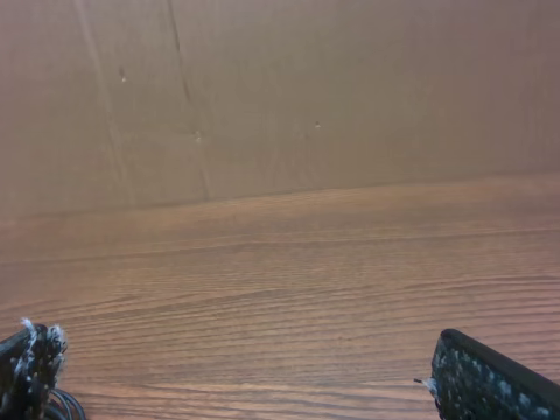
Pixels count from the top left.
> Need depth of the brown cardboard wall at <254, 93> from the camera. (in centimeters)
58.2 cm
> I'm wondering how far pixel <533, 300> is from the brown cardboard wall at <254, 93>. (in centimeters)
43.6 cm
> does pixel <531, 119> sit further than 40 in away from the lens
no
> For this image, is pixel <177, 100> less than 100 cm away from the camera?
yes
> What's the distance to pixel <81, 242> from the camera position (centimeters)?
57.2 cm
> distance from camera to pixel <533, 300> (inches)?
14.3 in
